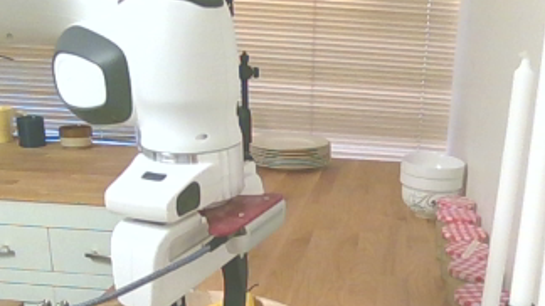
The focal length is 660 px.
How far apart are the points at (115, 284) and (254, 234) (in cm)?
17.0
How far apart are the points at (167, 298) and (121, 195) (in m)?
0.101
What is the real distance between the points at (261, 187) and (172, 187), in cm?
15.6
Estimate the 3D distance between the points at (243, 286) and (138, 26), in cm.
28.0
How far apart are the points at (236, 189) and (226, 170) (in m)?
0.023
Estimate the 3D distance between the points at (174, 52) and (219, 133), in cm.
7.4
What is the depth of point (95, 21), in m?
0.559
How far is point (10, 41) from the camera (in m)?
0.698
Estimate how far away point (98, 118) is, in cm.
57.2
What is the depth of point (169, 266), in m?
0.554
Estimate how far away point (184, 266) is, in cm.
57.3
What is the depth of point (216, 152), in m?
0.554
